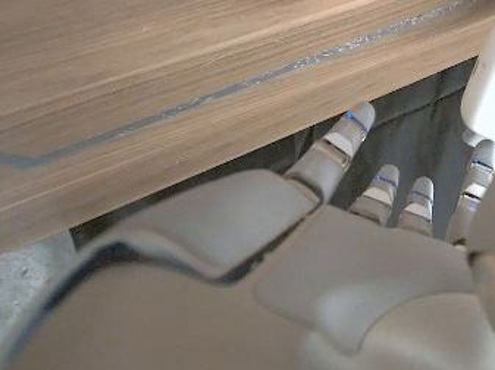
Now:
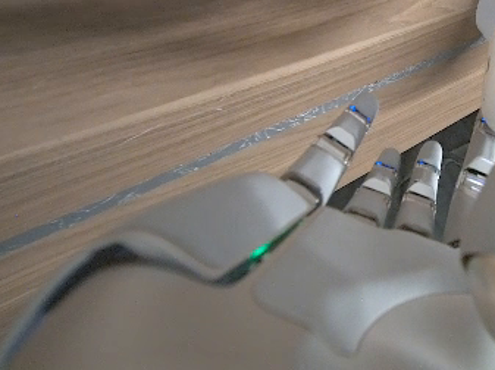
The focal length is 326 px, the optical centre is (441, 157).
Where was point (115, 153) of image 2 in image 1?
[199, 72]
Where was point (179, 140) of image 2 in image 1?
[246, 63]
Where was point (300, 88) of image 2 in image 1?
[346, 24]
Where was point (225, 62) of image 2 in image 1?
[283, 7]
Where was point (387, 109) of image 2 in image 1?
[427, 36]
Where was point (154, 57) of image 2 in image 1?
[227, 7]
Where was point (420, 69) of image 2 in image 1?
[465, 4]
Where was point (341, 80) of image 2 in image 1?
[385, 15]
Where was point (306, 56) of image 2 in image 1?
out of view
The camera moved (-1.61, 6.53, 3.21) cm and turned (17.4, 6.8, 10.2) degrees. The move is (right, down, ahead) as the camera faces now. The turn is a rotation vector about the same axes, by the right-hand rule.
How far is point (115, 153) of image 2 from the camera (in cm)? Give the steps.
Same point in image 1: (199, 72)
Lens distortion: small, but non-square pixels can throw off triangulation
Estimated depth ≈ 25.5 cm
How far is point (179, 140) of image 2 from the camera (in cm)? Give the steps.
Same point in image 1: (246, 63)
Lens distortion: small, but non-square pixels can throw off triangulation
Estimated depth ≈ 28.8 cm
